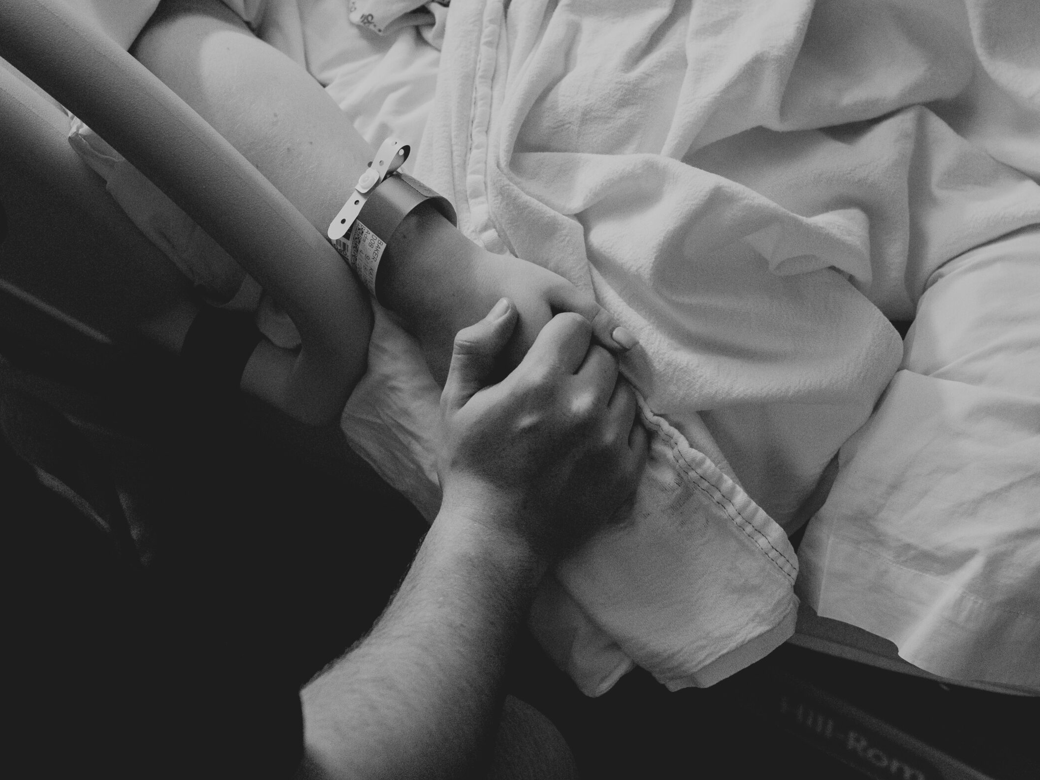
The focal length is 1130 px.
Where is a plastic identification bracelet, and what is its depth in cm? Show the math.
Position in the image: (380, 211)
Opposite edges: (350, 267), (409, 145)
Size in pixels = sqrt((409 - 350)^2 + (267 - 145)^2) = 136 px
Real size ≈ 6.5 cm
Distance from the camera = focal length * real size / size in pixels = 1130 * 6.5 / 136 = 54.0 cm
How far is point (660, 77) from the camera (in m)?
0.552
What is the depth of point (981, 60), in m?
0.536
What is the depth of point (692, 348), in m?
0.523
